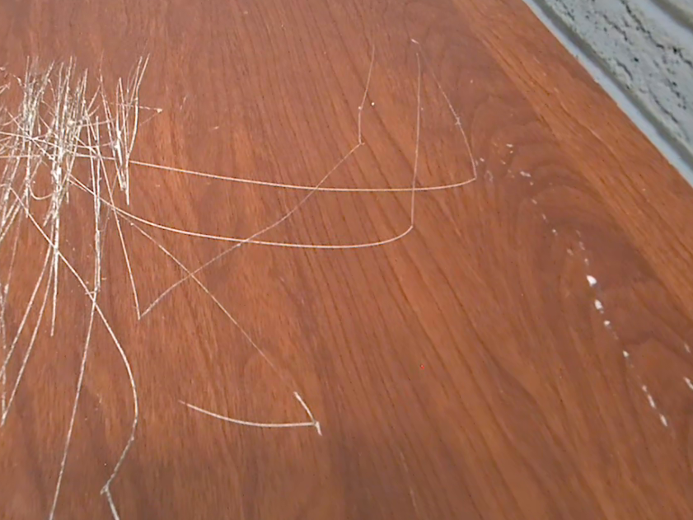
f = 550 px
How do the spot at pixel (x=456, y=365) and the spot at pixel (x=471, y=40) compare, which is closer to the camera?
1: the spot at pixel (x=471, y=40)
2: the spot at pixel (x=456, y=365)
2: the spot at pixel (x=456, y=365)
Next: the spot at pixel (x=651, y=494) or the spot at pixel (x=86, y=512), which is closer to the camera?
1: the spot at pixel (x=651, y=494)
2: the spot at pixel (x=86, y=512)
2: the spot at pixel (x=86, y=512)
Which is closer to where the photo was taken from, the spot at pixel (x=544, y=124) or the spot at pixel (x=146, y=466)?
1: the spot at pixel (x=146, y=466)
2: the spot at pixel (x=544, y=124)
1: the spot at pixel (x=146, y=466)
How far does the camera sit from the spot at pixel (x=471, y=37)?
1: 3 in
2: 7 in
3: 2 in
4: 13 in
4: 13 in
